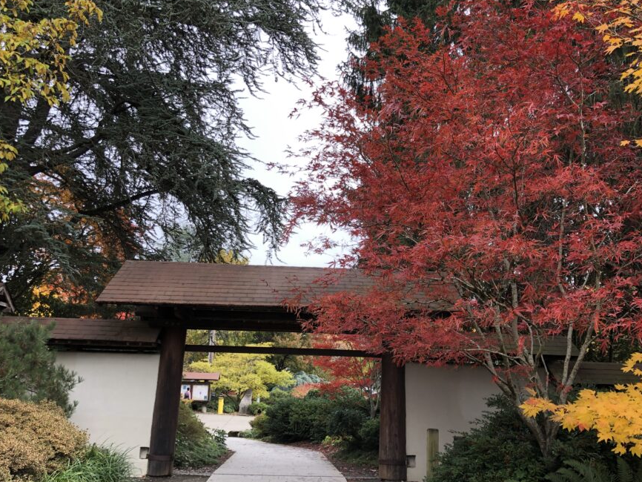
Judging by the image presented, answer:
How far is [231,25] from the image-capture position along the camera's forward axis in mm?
11211

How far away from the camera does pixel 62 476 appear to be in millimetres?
5876

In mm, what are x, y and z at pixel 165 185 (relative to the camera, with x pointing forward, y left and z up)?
(12249, 3563, 1265)

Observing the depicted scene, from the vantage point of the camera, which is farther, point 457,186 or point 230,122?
point 230,122

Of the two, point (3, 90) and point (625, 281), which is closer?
point (625, 281)

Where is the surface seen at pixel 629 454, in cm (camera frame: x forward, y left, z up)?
(571, -341, -237)

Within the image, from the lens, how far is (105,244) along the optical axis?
45.2 ft

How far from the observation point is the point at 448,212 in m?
5.41

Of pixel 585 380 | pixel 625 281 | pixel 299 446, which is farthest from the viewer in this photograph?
pixel 299 446

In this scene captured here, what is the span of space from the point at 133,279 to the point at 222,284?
1.58 m

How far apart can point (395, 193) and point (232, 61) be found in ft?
24.9

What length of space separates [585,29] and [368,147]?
2.79 metres

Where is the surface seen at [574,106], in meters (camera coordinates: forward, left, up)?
(5.71, -2.77, 1.47)

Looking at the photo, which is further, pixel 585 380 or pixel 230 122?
pixel 230 122

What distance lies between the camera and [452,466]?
6269 mm

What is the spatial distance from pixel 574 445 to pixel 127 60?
1056 centimetres

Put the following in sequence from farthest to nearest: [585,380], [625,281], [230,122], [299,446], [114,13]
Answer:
[299,446], [230,122], [114,13], [585,380], [625,281]

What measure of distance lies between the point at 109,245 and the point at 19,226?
354 cm

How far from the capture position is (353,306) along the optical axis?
6354mm

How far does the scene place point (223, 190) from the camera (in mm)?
11574

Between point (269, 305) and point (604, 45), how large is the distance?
6035 mm

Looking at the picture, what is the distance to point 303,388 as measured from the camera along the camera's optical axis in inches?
907

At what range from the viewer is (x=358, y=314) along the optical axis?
6.37m
